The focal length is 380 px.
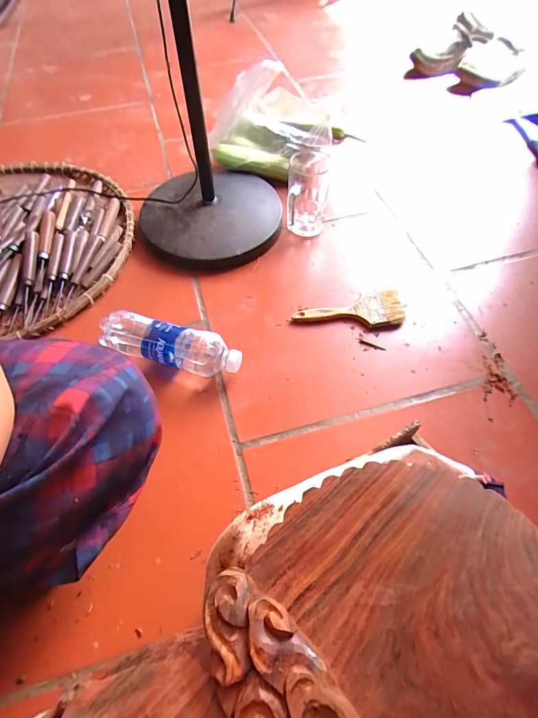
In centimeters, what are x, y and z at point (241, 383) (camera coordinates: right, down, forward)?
(-4.0, 3.5, 55.8)

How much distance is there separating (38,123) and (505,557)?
54.35 inches

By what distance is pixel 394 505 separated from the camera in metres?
0.226

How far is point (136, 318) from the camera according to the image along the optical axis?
0.582 metres

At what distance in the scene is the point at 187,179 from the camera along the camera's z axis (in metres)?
0.803

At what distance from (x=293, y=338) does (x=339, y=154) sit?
1.499 feet

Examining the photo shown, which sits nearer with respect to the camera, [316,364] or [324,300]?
[316,364]

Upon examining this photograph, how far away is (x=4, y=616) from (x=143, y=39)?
1680mm

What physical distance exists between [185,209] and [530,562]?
70.8 cm

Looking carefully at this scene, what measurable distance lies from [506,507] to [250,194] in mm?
705

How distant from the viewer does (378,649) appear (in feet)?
0.629

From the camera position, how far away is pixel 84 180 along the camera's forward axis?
0.867 meters

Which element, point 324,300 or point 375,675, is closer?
point 375,675

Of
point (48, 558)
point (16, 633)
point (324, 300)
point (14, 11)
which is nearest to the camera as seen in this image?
point (48, 558)

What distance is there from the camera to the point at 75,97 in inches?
45.52

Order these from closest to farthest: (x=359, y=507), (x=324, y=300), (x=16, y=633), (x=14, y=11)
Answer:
(x=359, y=507) < (x=16, y=633) < (x=324, y=300) < (x=14, y=11)

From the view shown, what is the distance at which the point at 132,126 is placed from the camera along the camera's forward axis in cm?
97.6

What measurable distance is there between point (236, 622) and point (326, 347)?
1.448 ft

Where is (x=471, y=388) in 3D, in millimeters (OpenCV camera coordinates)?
(291, 42, 553)

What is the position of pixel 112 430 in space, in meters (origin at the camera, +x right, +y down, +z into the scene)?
(-0.134, 0.061, 0.329)

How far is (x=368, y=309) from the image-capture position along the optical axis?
0.618 metres

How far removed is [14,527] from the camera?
0.977 feet

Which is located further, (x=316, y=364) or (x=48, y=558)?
(x=316, y=364)
